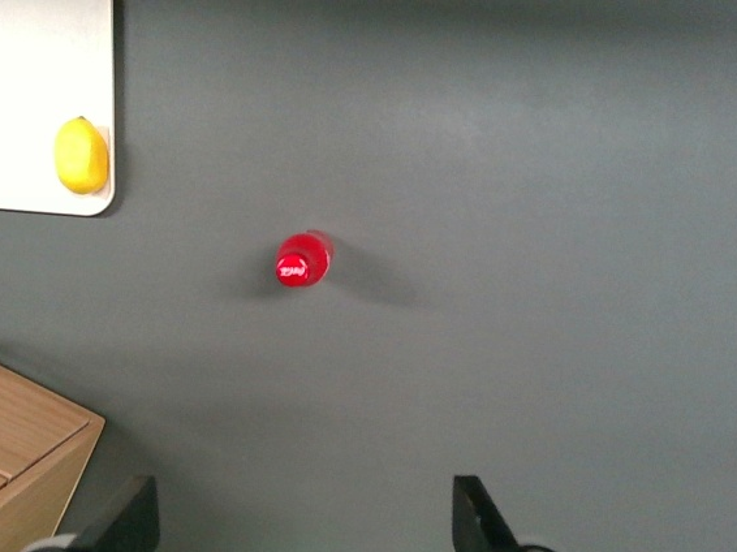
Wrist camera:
If a spotlight crossed the photo starting at the left edge, would it light the yellow lemon after or before lighting the centre?
Before.
Turning the photo upside down by flipping it top to bottom, on which side would the yellow lemon appear, right or left?
Left.
